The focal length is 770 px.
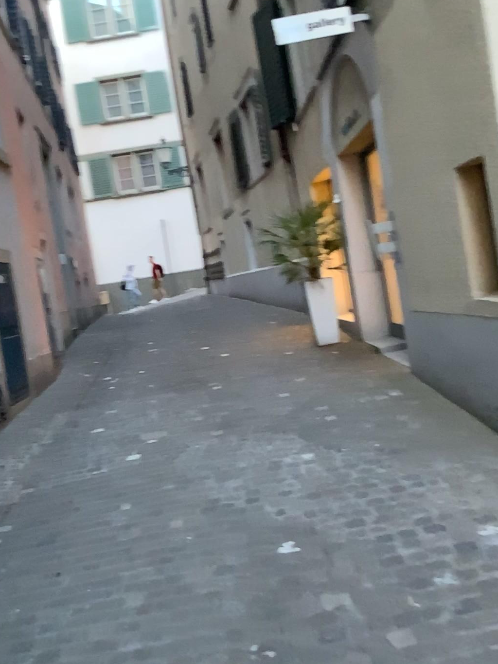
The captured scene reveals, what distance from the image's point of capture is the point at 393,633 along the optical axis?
8.28 ft

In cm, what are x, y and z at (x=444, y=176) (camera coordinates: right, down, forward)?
(110, -87, 430)

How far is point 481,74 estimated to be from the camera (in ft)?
11.7

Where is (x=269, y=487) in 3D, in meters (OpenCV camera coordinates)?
(0.11, 0.80, 4.05)

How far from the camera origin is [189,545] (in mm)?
3469

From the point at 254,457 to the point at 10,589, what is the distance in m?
1.68

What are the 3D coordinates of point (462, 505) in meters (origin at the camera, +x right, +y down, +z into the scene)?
(0.94, 0.76, 3.40)

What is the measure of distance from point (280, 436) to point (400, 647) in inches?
100

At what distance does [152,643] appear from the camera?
269 cm

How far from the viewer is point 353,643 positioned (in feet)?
8.21

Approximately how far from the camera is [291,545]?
3.29m

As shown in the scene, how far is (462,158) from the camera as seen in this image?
13.1 ft

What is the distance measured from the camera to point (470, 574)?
110 inches

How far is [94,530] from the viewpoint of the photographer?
3840mm

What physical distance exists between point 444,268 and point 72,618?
2870 mm
